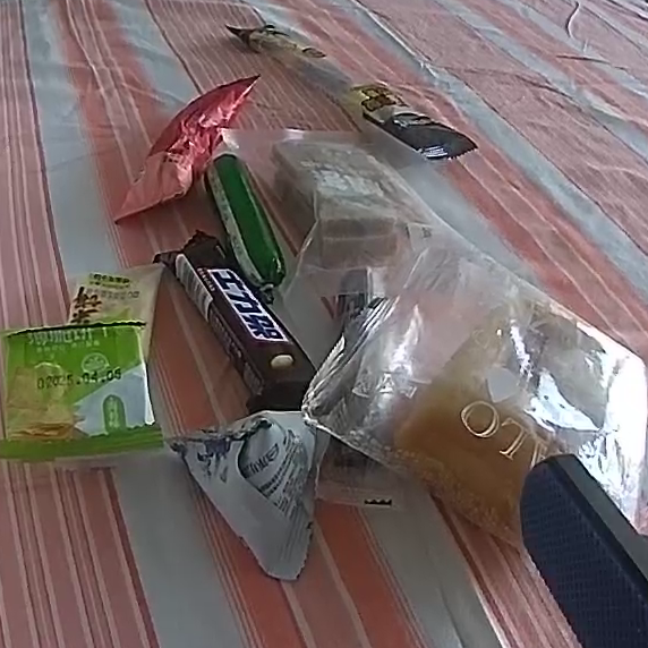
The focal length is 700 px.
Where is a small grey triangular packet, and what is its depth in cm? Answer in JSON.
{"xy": [257, 478], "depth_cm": 19.8}
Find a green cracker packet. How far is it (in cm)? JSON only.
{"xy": [76, 386], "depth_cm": 23.5}
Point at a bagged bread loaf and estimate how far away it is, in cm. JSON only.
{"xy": [496, 399], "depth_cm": 19.3}
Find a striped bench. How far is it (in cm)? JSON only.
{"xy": [607, 184], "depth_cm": 38.7}
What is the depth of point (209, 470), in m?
0.220
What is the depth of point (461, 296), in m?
0.230
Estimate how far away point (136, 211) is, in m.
0.350
